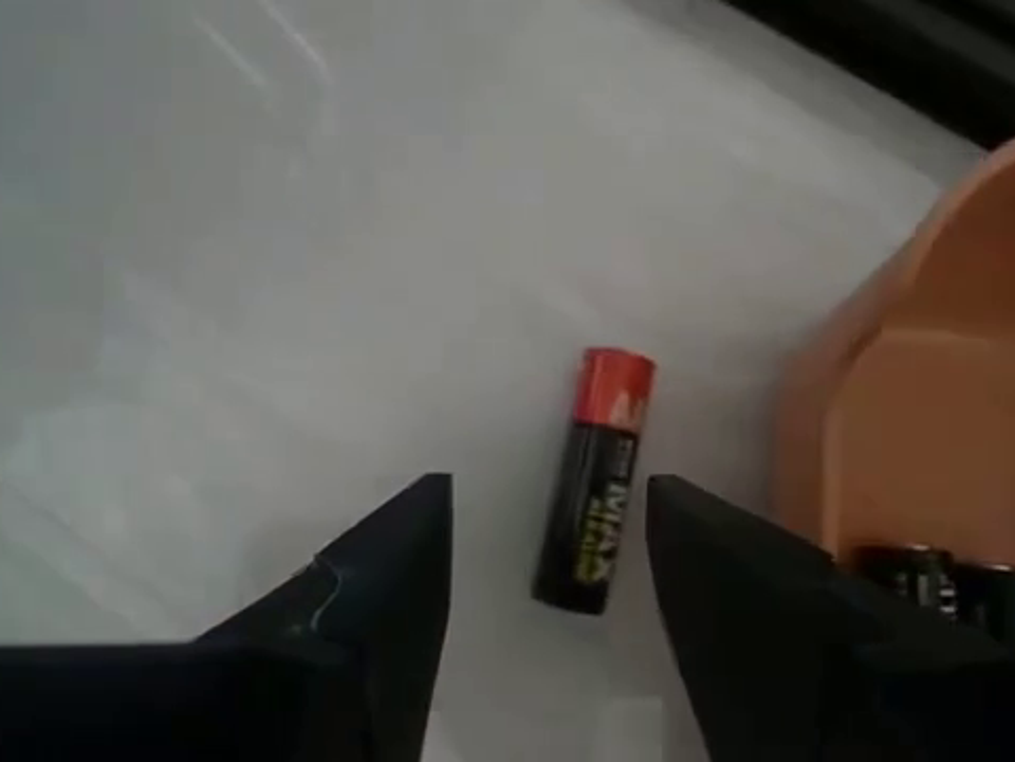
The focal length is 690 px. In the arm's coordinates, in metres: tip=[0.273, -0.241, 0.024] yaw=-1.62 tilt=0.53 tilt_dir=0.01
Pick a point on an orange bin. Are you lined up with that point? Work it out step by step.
Orange bin: pixel (984, 382)
Where the gripper would land: (539, 502)
Error right in the image ≈ 0.092 m
Error up in the image ≈ 0.025 m
Image right, in the arm's axes = (cos(yaw), sin(yaw)) = (cos(-1.62), sin(-1.62)) = (-0.049, -0.999)
Image up, in the arm's axes = (-sin(yaw), cos(yaw)) = (0.999, -0.049)
Move = error right × image right + error up × image up = 0.092 × (-0.049, -0.999) + 0.025 × (0.999, -0.049) = (0.020, -0.093) m
Target = tip + move = (0.273, -0.241) + (0.020, -0.093) = (0.293, -0.334) m
Distance to move = √(0.020² + (-0.093)²) = 0.095 m
Lined up (within 0.02 m)? 0.095 ≥ 0.02, so no
